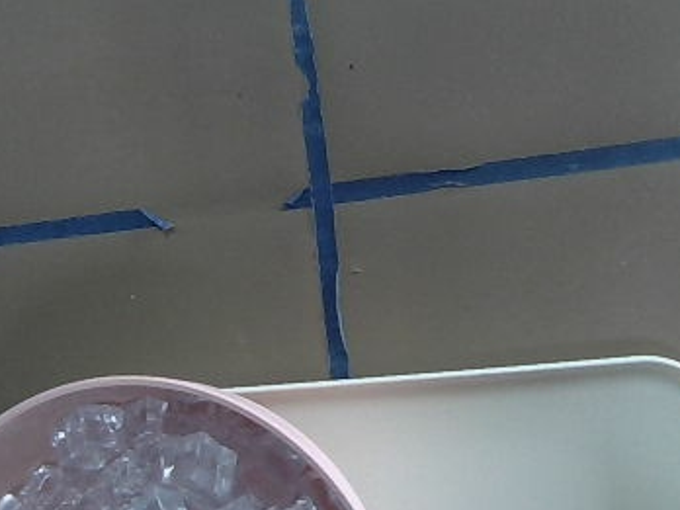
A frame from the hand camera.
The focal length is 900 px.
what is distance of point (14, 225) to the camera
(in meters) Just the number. 0.457
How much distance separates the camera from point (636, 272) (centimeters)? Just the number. 40.5
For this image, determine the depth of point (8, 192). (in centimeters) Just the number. 45.6
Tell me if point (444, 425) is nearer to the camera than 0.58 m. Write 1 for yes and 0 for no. 1
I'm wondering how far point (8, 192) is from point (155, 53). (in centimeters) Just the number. 10.5
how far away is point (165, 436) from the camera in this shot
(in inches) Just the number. 15.0
